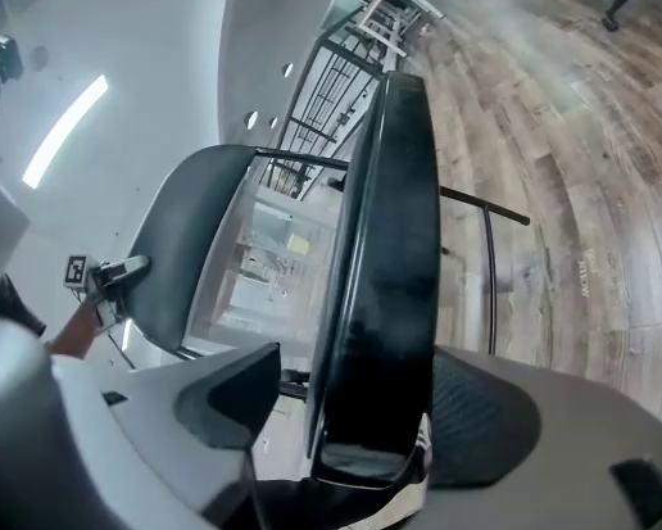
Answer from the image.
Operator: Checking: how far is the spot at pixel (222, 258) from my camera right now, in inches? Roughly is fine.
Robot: Roughly 23 inches
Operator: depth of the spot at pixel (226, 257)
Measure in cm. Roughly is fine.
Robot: Roughly 59 centimetres
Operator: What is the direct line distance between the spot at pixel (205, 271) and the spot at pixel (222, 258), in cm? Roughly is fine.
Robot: Roughly 7 centimetres
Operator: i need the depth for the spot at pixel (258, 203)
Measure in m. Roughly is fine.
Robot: Roughly 0.67 metres
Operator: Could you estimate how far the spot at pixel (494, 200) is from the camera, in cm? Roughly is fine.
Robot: Roughly 52 centimetres
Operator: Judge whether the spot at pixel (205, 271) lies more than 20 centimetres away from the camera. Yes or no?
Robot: Yes
